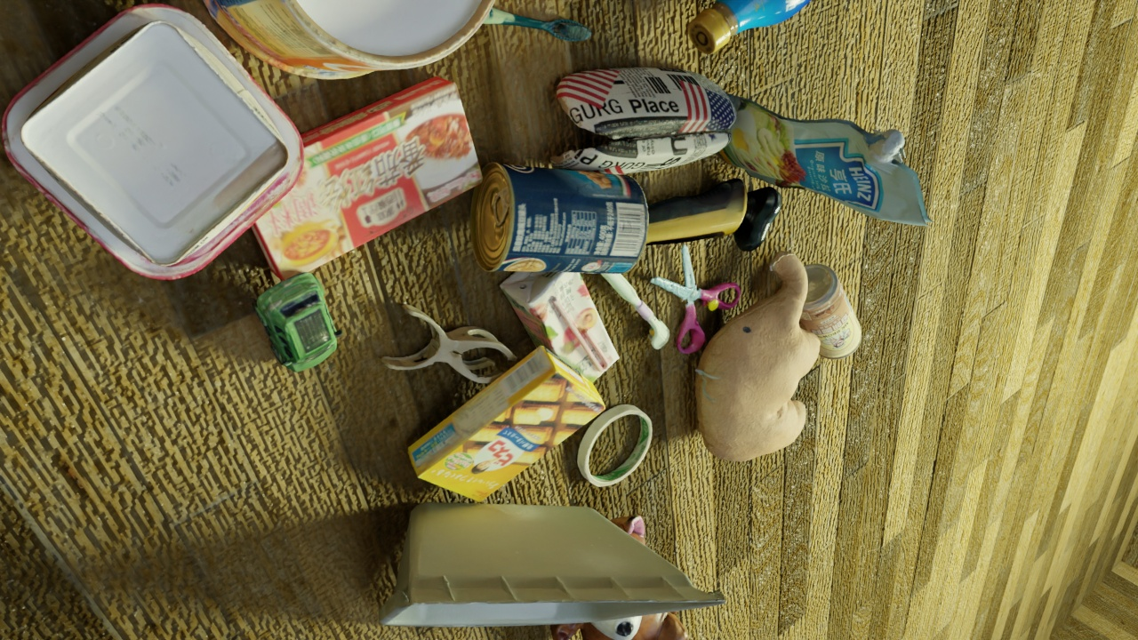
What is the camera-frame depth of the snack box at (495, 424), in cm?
65.3
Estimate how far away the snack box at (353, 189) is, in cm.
52.1
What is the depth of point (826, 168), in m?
0.638
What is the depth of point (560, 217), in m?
0.549
